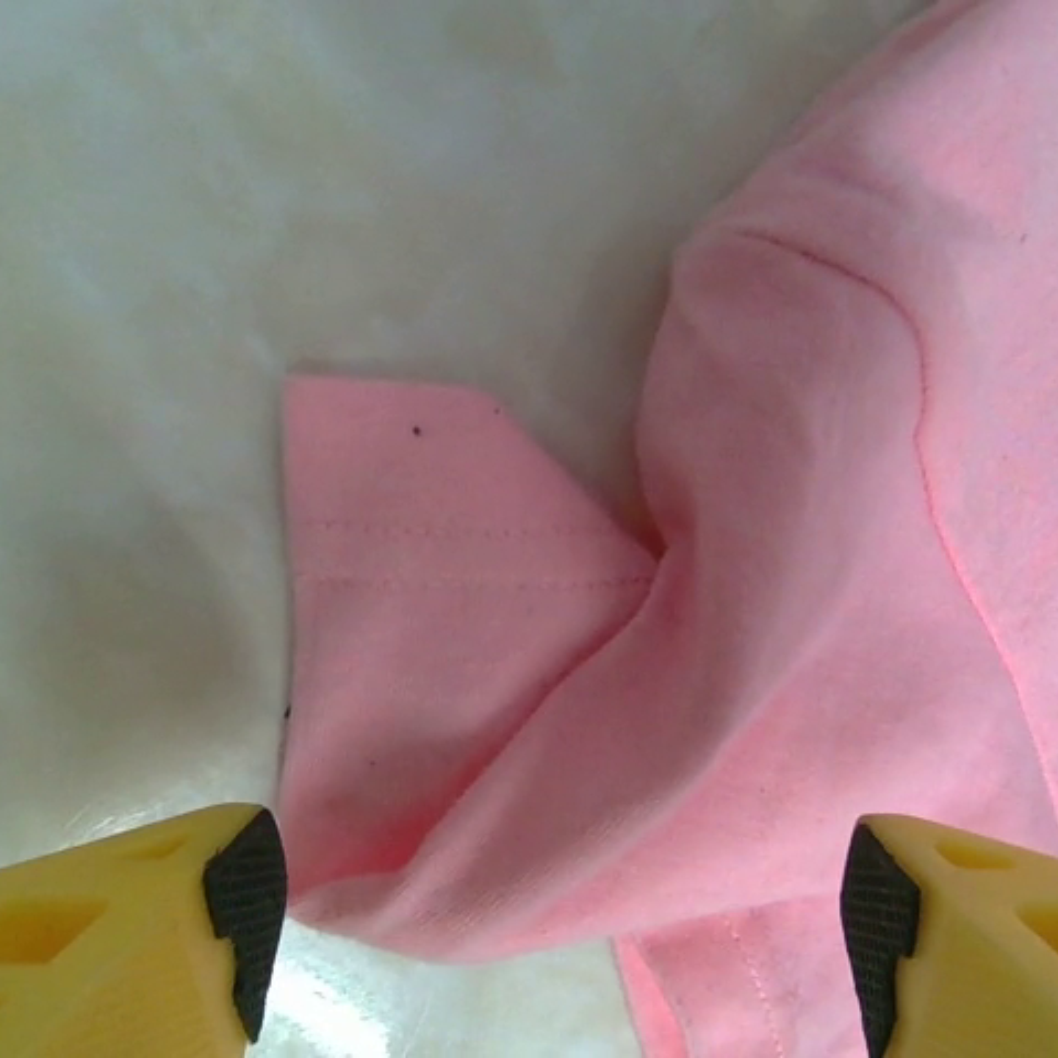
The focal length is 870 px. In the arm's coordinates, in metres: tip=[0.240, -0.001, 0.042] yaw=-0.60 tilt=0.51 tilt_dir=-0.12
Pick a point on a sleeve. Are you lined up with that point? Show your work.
Sleeve: at (441, 598)
Spot straight below the gripper: (471, 745)
Gap right in the image ≈ -0.003 m
Gap up in the image ≈ 0.020 m
Image right, in the arm's axes = (cos(yaw), sin(yaw)) = (cos(-0.60), sin(-0.60)) = (0.825, -0.565)
Image up, in the arm's axes = (-sin(yaw), cos(yaw)) = (0.565, 0.825)
Move = gap right × image right + gap up × image up = -0.003 × (0.825, -0.565) + 0.020 × (0.565, 0.825) = (0.009, 0.018) m
New position = tip + move = (0.240, -0.001) + (0.009, 0.018) = (0.249, 0.017) m
Distance to move = √(0.009² + 0.018²) = 0.02012 m
Lined up (within 0.02 m)? 0.02012 ≥ 0.02, so no
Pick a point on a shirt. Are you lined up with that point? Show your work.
Shirt: at (858, 554)
Spot straight below the gripper: (471, 745)
Gap right in the image ≈ 0.060 m
Gap up in the image ≈ 0.022 m
Image right, in the arm's axes = (cos(yaw), sin(yaw)) = (cos(-0.60), sin(-0.60)) = (0.825, -0.565)
Image up, in the arm's axes = (-sin(yaw), cos(yaw)) = (0.565, 0.825)
Move = gap right × image right + gap up × image up = 0.060 × (0.825, -0.565) + 0.022 × (0.565, 0.825) = (0.062, -0.016) m
New position = tip + move = (0.240, -0.001) + (0.062, -0.016) = (0.302, -0.017) m
Distance to move = √(0.062² + (-0.016)²) = 0.064 m
Lined up (within 0.02 m)? 0.064 ≥ 0.02, so no
